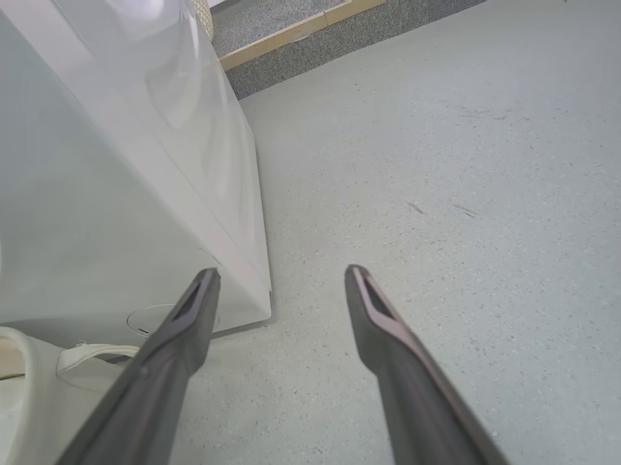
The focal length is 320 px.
Prompt: What is the depth value of the washing machine at (82, 212)?
Response: 21.8 centimeters or so.

Prompt: Looking at this photo, what's the depth of the spot at pixel (557, 252)?
Response: Around 41.4 centimeters.

Prompt: What depth does the camera see the spot at pixel (559, 292) at?
Response: 38.6 centimeters, roughly.

Prompt: Between the washing machine at (82, 212) and the spot at pixel (557, 252), what's the distance?
Response: Looks like 51.2 centimeters.

Prompt: What distance is the spot at pixel (528, 146) from the camera at?
Response: It's about 51.8 centimeters away.

Prompt: Compared with the spot at pixel (366, 187), is the spot at pixel (176, 206) closer to the camera? (yes/no)
Response: yes

Prompt: Along the viewing direction, how far away is the spot at pixel (359, 230)?
Response: Roughly 50.4 centimeters.

